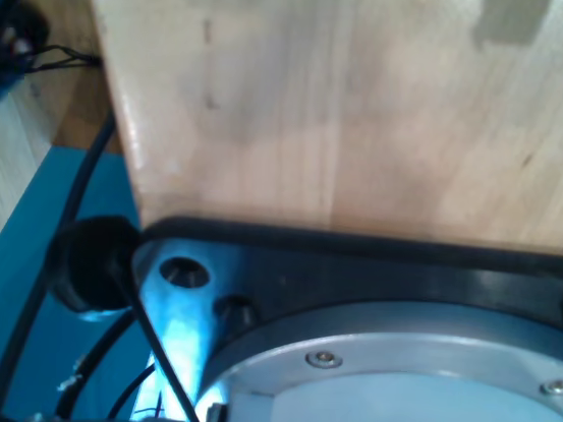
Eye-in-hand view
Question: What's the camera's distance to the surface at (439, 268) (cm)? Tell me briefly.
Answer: Approximately 13.4 cm.

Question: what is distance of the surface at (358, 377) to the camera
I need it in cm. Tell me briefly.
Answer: Around 14.2 cm.

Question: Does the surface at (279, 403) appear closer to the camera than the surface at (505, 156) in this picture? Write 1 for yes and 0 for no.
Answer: 0

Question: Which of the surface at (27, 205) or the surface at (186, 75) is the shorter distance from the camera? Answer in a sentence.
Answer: The surface at (186, 75) is nearer.

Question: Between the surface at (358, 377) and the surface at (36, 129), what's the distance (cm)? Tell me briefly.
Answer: Close to 136.0 cm.

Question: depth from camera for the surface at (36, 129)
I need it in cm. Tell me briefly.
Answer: 136.5 cm, roughly.

